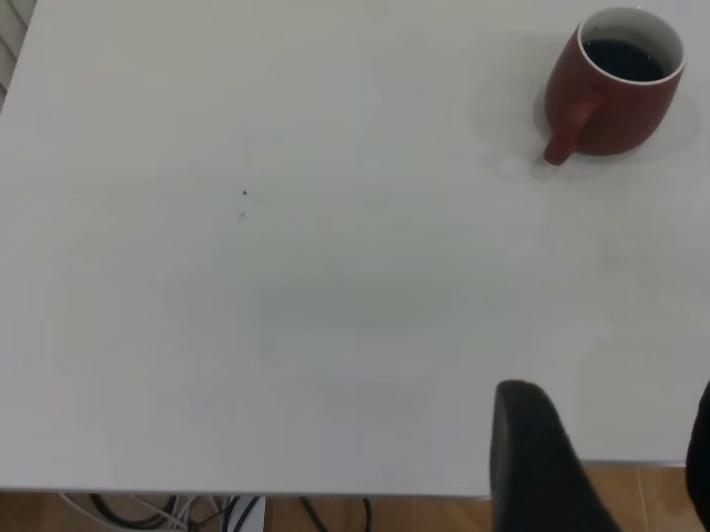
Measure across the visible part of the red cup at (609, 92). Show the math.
Actual span ≈ 9.1 cm
Edges: (556, 65), (663, 119)
Span in the image = √((663 − 556)² + (119 − 65)²) = 120 px
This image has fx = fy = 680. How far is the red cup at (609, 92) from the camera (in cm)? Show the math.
Depth = focal length × actual span / span in the image = 680 × 9.1 / 120 = 51.6 cm
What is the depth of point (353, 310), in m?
0.511
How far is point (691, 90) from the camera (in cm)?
59.3
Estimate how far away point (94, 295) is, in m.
0.518
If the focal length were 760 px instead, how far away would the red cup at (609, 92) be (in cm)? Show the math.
Depth = focal length × actual span / span in the image = 760 × 9.1 / 120 = 57.6 cm
